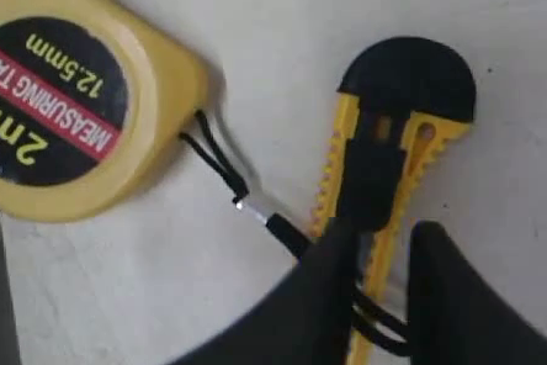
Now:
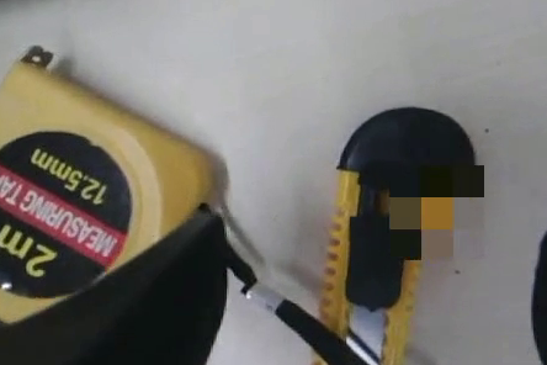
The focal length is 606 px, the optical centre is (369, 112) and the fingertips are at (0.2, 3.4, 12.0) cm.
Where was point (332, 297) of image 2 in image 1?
[321, 216]
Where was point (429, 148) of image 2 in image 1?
[431, 80]
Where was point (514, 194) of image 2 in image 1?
[510, 136]
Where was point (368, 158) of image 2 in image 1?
[369, 84]
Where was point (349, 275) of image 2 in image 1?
[340, 197]
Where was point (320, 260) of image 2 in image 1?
[314, 179]
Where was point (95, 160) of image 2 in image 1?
[92, 52]
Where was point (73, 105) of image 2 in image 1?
out of view
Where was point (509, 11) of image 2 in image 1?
out of view
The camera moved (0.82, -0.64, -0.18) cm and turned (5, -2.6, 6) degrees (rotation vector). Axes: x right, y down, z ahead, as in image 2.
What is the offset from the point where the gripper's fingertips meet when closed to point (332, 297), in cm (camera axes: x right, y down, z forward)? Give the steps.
In image 1: (321, 216)
Lens distortion: small
Corrected for the turn = (321, 216) rotated by (-5, 2.6, -6) degrees = (362, 274)
Parallax in x = 362 - 332 = 30 px
Pixels from centre = 362 - 369 = -7 px
Depth = (focal length * move right - pixels from centre * move ahead) / parallax = (606 * 0.82 - (-7) * (-0.18)) / 30 = (496.92 - 1.26) / 30 = 495.66 / 30 = 16.5 cm
Right of the camera = (x - centre x) * depth / focal length = (332 - 369) * 16.5 / 606 = -1.0 cm
Down from the camera = (y - centre y) * depth / focal length = (297 - 112) * 16.5 / 606 = 5.0 cm
From the fingertips = (right, down, depth) - fingertips = (-1.0, 5.0, 16.5) - (0.2, 3.4, 12.0) = (-1.2, 1.6, 4.5) cm
If I closed now, would that point be between the fingertips? no
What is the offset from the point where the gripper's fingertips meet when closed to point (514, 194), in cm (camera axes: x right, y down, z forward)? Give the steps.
In image 1: (510, 136)
Lens distortion: small
Corrected for the turn = (510, 136) rotated by (-5, 2.6, -6) degrees = (545, 173)
Parallax in x = 545 - 514 = 31 px
Pixels from centre = 545 - 369 = 176 px
Depth = (focal length * move right - pixels from centre * move ahead) / parallax = (606 * 0.82 - 176 * (-0.18)) / 31 = (496.92 - (-31.68)) / 31 = 528.6 / 31 = 17.1 cm
Right of the camera = (x - centre x) * depth / focal length = (514 - 369) * 17.1 / 606 = 4.1 cm
Down from the camera = (y - centre y) * depth / focal length = (194 - 112) * 17.1 / 606 = 2.3 cm
From the fingertips = (right, down, depth) - fingertips = (4.1, 2.3, 17.1) - (0.2, 3.4, 12.0) = (3.9, -1.1, 5.1) cm
If I closed now, would that point be between the fingertips? no
